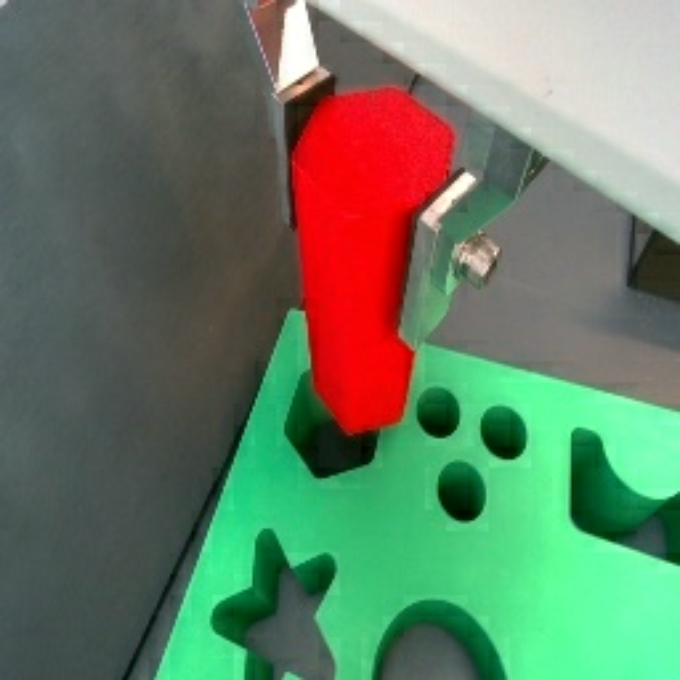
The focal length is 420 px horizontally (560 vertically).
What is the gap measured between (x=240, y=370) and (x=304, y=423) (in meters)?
0.055

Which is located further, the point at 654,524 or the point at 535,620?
the point at 654,524

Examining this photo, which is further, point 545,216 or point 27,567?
point 545,216

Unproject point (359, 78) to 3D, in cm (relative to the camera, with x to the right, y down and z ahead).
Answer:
(2.5, -17.5, 36.6)

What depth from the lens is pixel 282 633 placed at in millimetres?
217

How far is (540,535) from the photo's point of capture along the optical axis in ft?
0.586

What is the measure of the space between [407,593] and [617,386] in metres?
0.178

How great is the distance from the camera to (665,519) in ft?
0.703

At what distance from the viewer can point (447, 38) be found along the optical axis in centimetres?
7.8

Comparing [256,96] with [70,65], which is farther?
[256,96]

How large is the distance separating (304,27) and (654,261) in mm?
266

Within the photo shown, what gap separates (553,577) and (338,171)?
0.498 ft

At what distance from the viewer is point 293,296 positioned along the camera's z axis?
0.991 ft

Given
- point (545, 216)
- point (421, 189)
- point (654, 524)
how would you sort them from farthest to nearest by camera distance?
point (545, 216) > point (654, 524) > point (421, 189)

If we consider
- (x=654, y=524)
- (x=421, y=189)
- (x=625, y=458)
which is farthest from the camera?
(x=654, y=524)

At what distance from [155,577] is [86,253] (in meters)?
0.138

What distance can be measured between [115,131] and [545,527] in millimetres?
274

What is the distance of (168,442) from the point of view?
0.783ft

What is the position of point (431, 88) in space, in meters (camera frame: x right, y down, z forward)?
(0.100, -0.191, 0.415)

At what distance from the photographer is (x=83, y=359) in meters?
0.217

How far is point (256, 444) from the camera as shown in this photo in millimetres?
213

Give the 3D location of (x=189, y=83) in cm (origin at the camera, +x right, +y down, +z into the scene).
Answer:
(-9.3, -12.8, 27.1)

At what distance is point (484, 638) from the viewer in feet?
0.558
